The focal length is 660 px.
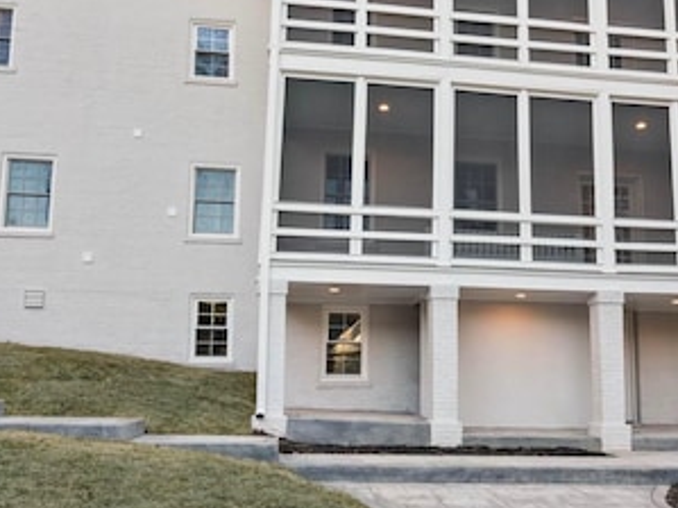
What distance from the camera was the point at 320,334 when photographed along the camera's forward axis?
37.2 feet

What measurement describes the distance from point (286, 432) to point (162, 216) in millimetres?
5322

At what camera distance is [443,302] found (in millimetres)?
9779

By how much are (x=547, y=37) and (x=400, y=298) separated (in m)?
5.64

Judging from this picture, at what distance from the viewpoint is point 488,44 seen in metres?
10.6

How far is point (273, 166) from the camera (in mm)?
10081

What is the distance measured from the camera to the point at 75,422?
7625 mm

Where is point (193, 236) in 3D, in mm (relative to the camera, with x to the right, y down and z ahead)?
(-2648, -299, 12602)

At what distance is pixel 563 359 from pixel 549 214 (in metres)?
2.49

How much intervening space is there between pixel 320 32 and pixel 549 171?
477 centimetres

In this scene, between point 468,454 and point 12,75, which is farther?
point 12,75

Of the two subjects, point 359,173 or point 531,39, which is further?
point 531,39

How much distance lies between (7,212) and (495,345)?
8977 millimetres

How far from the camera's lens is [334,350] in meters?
11.4

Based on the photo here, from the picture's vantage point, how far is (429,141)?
1122 cm

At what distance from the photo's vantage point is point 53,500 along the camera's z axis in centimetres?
490

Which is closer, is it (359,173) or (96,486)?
(96,486)

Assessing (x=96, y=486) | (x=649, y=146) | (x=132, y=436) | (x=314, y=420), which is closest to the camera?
(x=96, y=486)

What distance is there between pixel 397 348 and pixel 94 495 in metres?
6.95

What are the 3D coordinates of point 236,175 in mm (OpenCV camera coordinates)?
(-1890, -1473, 12873)

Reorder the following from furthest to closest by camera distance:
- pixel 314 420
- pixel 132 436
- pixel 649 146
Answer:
1. pixel 649 146
2. pixel 314 420
3. pixel 132 436

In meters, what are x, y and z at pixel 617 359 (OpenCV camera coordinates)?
(4.24, 1.60, 9.69)

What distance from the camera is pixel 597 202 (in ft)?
33.9
